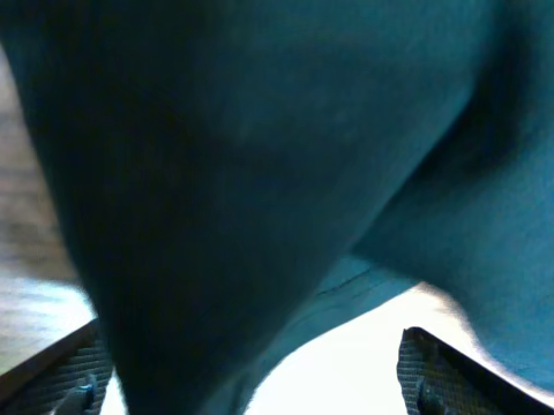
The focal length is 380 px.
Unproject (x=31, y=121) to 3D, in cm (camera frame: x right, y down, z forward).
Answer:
(-5.6, -1.9, 8.2)

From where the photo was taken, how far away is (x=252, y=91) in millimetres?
89

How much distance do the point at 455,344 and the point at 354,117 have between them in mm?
94

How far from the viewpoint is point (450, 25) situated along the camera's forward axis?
92 mm

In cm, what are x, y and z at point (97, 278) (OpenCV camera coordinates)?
(-5.0, 2.0, 10.2)

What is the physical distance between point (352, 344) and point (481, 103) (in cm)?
8.5

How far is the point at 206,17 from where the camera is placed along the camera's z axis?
0.264ft

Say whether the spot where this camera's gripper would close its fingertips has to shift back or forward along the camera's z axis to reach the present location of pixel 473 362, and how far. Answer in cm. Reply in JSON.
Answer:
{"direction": "back", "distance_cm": 2.1}

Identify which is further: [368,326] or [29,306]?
[368,326]

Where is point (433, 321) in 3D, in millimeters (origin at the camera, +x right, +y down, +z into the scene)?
(54, 39, 131)

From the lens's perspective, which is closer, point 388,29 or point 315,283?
point 388,29

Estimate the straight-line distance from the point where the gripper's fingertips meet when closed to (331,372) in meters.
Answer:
0.053

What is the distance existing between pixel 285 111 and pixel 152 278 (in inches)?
2.29

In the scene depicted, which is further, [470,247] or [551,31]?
[470,247]

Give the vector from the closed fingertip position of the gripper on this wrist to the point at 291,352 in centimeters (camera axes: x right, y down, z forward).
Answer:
(1.0, 1.5, 3.3)

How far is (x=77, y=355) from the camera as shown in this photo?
0.075 m

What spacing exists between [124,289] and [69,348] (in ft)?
0.100

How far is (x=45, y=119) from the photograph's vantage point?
8.3cm

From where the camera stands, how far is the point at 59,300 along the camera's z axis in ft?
0.335

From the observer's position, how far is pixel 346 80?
9.3cm

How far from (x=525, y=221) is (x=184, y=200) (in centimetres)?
10.2

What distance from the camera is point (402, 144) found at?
0.332ft

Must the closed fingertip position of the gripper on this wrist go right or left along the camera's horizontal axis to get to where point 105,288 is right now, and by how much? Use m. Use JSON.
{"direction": "left", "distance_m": 0.043}

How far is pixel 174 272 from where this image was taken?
10.4 centimetres

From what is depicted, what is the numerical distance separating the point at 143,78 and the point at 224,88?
18 millimetres
